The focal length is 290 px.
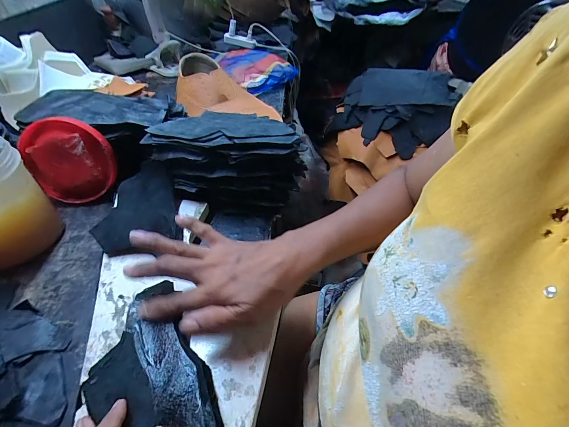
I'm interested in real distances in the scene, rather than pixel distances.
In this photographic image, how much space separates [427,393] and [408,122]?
34.97 inches

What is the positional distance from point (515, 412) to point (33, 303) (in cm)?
43.9

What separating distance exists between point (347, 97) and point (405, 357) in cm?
101.5

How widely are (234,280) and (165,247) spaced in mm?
78

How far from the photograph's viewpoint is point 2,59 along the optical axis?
0.56 metres

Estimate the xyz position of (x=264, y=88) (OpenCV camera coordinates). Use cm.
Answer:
(-5.1, -31.3, 71.5)

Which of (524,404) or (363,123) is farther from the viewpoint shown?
(363,123)

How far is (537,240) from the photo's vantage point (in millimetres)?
139

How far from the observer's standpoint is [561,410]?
10.9 centimetres

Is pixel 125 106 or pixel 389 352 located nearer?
pixel 389 352

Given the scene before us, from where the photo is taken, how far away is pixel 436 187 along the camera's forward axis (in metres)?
0.17

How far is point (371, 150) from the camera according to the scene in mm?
945

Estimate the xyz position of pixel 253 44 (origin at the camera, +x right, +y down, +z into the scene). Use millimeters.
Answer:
(-99, -535, 905)

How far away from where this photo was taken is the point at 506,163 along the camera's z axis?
0.485 feet

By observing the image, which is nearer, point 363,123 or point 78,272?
point 78,272

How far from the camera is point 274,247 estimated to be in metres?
0.28

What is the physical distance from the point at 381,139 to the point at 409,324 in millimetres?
858

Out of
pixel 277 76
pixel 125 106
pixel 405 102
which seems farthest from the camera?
pixel 405 102

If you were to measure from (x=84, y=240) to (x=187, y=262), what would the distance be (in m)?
0.23

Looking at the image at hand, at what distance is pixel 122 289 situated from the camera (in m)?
0.31

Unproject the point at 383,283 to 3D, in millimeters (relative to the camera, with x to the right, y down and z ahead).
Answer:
(66, 47, 189)

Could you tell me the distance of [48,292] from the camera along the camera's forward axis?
0.34 m

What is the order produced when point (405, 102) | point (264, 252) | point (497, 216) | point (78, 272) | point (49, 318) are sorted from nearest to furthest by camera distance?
point (497, 216) < point (264, 252) < point (49, 318) < point (78, 272) < point (405, 102)
